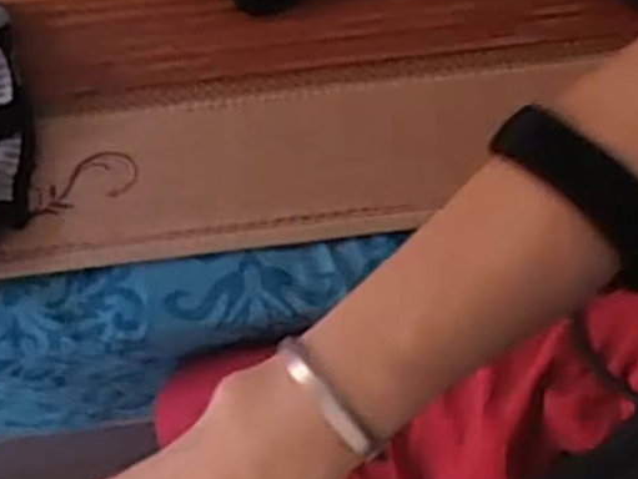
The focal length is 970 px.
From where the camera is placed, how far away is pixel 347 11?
0.676m

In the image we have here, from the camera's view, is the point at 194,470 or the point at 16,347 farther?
the point at 16,347

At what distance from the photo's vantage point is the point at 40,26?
2.271 feet

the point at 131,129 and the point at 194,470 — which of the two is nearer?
the point at 194,470

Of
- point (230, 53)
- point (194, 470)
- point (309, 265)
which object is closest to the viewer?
point (194, 470)

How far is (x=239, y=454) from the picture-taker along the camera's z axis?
328 millimetres

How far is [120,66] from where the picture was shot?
0.667 m

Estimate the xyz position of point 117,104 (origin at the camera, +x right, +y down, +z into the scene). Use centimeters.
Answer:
(-13.4, -9.2, 65.8)

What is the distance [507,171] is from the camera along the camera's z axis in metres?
0.323

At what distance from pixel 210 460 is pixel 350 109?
350 millimetres

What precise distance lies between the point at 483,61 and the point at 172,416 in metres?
0.319

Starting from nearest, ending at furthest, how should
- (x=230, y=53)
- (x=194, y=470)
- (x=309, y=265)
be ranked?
(x=194, y=470) → (x=309, y=265) → (x=230, y=53)

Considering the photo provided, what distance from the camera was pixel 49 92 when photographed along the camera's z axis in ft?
2.161

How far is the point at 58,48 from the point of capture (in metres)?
0.680

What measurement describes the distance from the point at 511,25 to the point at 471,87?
0.062 m

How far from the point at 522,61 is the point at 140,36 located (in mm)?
267

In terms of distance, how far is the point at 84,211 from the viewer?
629 millimetres

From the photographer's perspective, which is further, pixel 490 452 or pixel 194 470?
pixel 490 452

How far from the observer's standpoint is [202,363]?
671mm

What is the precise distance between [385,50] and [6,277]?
28.4cm

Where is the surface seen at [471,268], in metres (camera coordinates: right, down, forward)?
(0.051, 0.010, 0.324)

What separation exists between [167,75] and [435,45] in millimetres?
185

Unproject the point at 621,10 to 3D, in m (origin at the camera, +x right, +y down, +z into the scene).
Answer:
(0.212, -0.160, 0.654)
